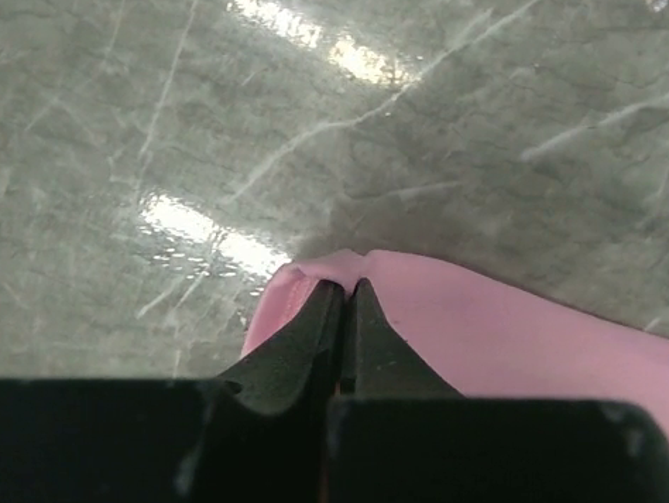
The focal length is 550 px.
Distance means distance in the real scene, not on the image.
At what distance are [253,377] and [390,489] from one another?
0.054m

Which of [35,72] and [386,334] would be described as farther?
[35,72]

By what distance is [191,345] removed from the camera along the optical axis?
211mm

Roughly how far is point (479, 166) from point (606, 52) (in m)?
0.056

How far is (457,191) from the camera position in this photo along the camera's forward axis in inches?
7.44

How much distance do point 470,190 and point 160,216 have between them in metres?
0.110

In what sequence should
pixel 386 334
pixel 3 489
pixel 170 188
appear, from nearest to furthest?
1. pixel 3 489
2. pixel 386 334
3. pixel 170 188

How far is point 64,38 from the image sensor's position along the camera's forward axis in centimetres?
18.9

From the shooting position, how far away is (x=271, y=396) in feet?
0.239

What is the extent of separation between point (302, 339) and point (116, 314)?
5.33 inches

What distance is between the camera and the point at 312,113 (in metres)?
0.188

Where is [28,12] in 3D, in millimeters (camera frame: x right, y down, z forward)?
(-103, -81, 188)

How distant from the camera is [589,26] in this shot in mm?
172

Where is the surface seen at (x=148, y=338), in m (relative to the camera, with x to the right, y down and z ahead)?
(-0.069, 0.032, 0.212)

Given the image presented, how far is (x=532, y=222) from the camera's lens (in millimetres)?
189

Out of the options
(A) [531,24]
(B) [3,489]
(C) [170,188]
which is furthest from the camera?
(C) [170,188]

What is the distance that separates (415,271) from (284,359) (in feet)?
0.366

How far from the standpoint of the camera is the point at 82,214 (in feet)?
0.667

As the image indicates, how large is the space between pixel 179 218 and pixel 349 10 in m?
0.093

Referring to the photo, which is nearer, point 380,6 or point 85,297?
point 380,6

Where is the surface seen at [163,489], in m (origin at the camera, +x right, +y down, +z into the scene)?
(-0.009, 0.013, 0.032)

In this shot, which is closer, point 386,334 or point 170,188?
point 386,334

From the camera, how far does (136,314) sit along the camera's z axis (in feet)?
0.690
